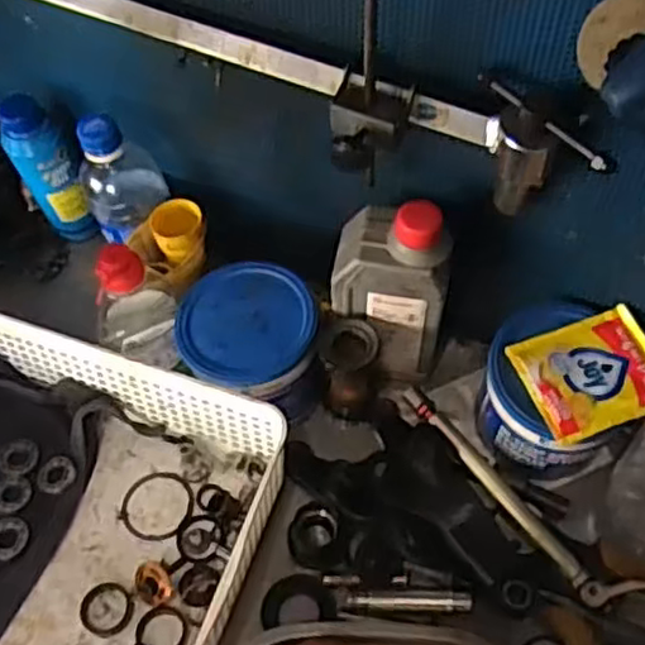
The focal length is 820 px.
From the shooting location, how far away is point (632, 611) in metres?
0.58

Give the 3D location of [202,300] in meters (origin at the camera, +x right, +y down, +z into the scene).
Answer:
(-0.089, -0.017, 0.612)

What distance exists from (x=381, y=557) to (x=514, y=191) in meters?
0.26

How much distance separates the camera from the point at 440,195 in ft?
1.90

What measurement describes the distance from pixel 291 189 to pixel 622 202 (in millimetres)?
247

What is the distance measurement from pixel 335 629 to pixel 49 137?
428mm

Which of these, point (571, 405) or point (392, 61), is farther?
point (571, 405)

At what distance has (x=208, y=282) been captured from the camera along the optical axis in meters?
0.62

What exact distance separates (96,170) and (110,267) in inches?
4.80

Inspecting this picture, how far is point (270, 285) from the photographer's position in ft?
2.00

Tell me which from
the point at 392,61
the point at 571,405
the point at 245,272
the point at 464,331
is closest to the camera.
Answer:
the point at 392,61

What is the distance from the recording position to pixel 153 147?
25.71 inches

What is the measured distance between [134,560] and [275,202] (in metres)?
0.29

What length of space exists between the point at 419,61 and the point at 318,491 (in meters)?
0.31

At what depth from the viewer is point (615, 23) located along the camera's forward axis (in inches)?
15.74

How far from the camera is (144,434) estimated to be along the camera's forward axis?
0.64m

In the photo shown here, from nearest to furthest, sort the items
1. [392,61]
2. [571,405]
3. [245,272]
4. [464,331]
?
[392,61] < [571,405] < [245,272] < [464,331]

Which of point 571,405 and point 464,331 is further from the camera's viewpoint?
point 464,331

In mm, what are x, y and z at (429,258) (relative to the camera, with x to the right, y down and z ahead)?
(70, -42, 537)

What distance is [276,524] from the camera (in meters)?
0.61

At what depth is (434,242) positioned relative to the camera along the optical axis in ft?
1.73

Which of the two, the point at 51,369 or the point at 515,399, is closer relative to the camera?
the point at 515,399

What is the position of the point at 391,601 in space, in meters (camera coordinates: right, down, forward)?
(0.047, 0.188, 0.560)
